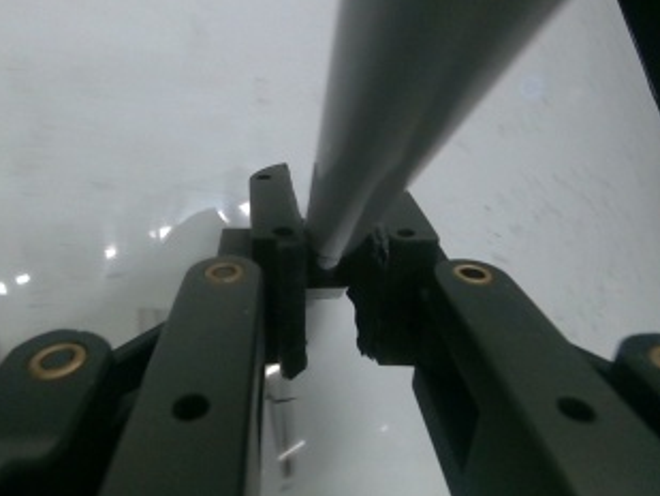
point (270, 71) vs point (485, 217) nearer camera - Point (270, 71).
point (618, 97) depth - 29.2 cm.
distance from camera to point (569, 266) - 21.0 cm.
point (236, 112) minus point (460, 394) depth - 4.3 cm.
